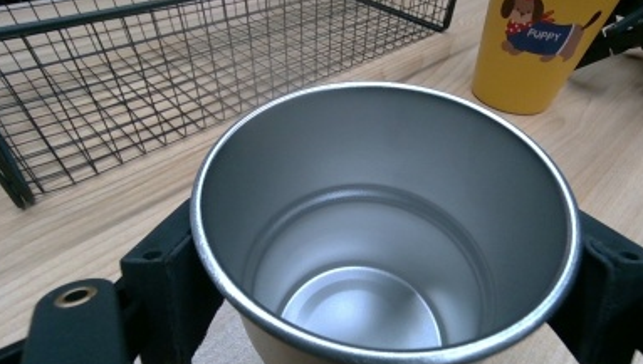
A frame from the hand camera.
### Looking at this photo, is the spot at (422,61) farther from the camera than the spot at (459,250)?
yep

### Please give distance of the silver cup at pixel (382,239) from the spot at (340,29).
291 mm

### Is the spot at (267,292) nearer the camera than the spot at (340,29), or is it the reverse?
the spot at (267,292)

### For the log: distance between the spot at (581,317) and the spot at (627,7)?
373 mm

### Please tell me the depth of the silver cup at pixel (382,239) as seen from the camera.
122 mm

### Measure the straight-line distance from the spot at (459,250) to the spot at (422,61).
255 mm

